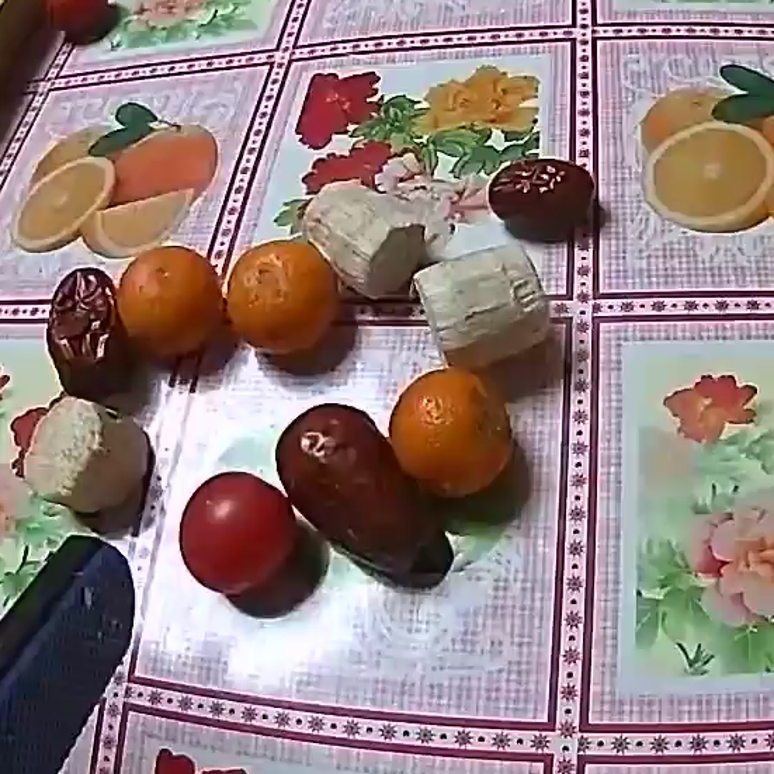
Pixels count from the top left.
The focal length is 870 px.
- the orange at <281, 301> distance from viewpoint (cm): 24.6
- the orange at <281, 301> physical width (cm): 3.5
